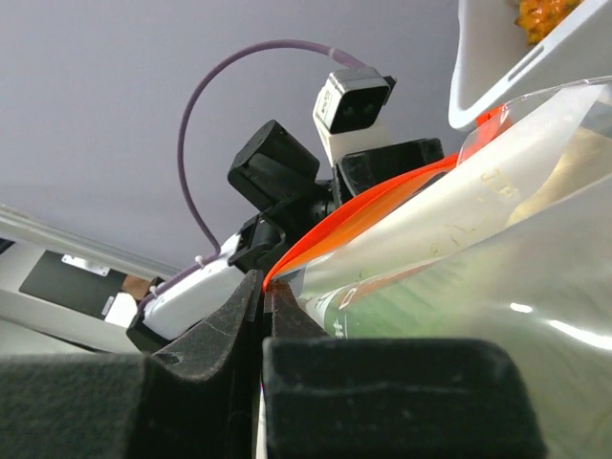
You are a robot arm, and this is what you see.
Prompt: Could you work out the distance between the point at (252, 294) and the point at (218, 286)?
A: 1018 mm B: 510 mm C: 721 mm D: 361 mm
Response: D

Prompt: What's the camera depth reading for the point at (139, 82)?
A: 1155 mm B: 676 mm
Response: B

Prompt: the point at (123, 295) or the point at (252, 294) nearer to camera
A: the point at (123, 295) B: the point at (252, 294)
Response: B

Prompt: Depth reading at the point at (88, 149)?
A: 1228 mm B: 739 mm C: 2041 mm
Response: B

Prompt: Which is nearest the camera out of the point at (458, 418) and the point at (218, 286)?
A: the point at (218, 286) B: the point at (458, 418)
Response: B

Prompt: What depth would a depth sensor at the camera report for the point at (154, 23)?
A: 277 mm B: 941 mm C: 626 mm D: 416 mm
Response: C

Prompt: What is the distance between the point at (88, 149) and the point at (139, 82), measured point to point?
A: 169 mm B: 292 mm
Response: A

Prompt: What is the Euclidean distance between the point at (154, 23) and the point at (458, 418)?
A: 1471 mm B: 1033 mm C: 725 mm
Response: C

